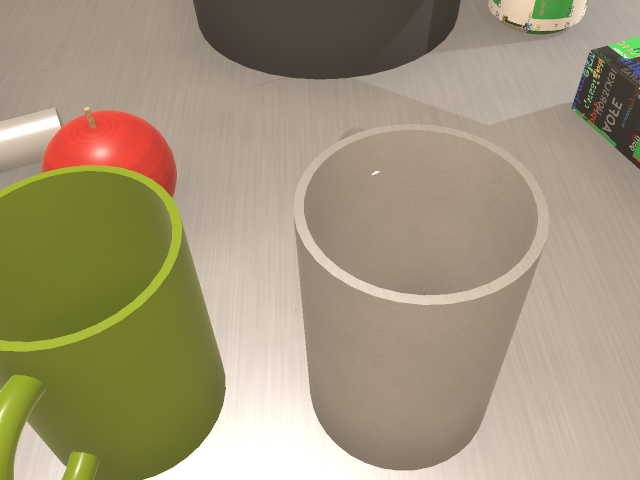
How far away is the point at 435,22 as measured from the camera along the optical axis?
1.343 ft

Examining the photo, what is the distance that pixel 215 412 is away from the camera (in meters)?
0.248

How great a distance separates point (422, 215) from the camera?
232 millimetres

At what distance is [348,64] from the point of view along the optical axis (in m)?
0.400

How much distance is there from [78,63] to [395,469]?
0.343 metres

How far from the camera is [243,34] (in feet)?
1.312

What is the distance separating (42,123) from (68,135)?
7.1cm

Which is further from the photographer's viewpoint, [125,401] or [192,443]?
[192,443]

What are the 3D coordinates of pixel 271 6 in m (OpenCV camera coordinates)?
(-0.029, -0.139, 0.375)

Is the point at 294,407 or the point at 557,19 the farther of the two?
the point at 557,19

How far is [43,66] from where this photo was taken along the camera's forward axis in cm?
42.9

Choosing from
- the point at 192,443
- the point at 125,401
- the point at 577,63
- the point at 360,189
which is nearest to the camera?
the point at 125,401

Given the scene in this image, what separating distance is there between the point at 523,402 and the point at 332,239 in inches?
4.13

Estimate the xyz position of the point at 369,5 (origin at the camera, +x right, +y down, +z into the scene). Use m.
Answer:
(0.029, -0.138, 0.372)

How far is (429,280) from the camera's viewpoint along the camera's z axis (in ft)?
0.845

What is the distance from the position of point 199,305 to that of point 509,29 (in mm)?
331

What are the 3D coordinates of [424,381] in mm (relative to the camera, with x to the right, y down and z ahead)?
(31, 42, 186)

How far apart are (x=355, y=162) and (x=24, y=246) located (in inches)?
4.77

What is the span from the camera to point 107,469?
8.92 inches

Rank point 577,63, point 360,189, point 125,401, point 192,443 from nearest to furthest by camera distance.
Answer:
point 125,401
point 360,189
point 192,443
point 577,63

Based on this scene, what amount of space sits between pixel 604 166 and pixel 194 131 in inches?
9.21

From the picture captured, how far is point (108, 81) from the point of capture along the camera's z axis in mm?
414
